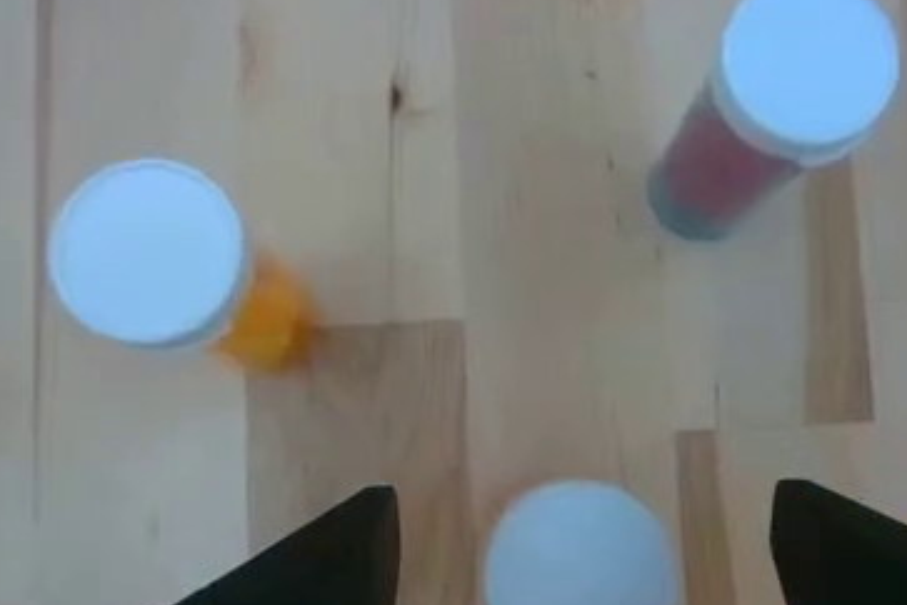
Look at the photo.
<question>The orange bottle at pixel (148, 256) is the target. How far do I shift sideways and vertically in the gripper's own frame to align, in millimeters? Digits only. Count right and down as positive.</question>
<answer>[-58, -34]</answer>
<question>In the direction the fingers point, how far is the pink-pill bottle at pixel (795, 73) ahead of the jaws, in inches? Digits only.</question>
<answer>1.0</answer>
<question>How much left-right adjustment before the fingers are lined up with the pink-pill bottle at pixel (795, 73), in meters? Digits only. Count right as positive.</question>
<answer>+0.031</answer>
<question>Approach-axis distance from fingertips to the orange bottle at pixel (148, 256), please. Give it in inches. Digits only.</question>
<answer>0.4</answer>
